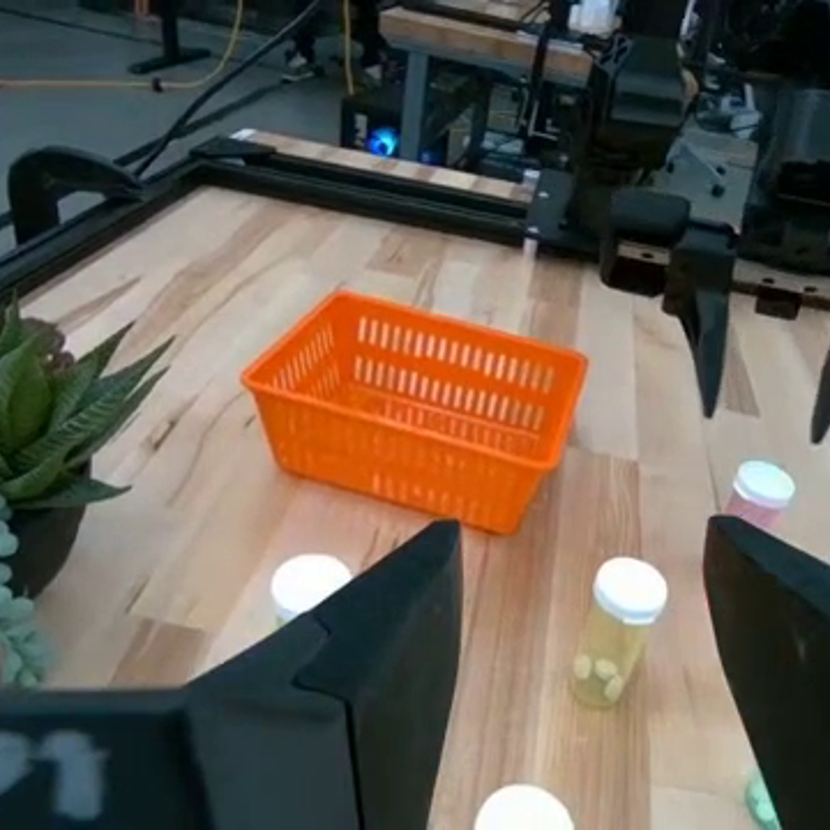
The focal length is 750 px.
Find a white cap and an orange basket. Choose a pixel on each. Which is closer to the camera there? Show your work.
White cap: pixel (628, 579), depth ≈ 27.3 cm
Orange basket: pixel (413, 402), depth ≈ 44.4 cm
Depths: 27.3 < 44.4
Answer: white cap
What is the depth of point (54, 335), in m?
0.269
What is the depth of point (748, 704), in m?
0.090
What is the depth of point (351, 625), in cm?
7.2
